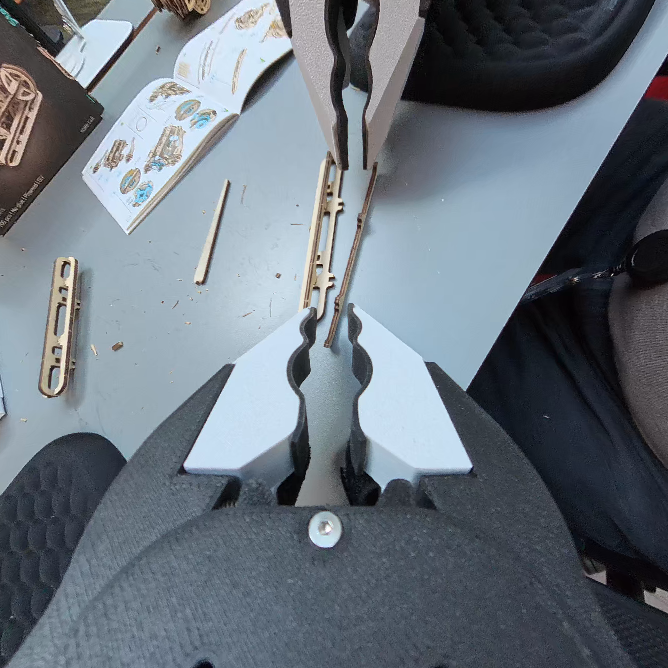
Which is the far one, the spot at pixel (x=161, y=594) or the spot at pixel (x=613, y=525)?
the spot at pixel (x=613, y=525)
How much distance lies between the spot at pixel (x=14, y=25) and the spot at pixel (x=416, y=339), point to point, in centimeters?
47.6 centimetres
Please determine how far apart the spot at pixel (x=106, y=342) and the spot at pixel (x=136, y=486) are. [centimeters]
21.8 centimetres
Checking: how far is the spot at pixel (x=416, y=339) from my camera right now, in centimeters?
15.3 centimetres
